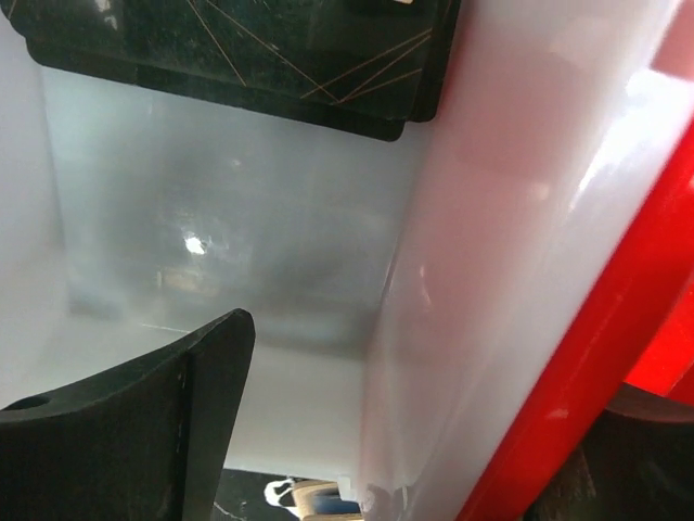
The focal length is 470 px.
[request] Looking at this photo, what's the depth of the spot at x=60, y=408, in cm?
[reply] ~7.4 cm
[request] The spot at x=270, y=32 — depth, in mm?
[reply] ~103 mm
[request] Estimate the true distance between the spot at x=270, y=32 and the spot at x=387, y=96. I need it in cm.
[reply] ~2.9 cm
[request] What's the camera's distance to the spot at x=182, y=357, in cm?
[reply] ~10.4 cm
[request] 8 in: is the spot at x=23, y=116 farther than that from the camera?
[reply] Nope
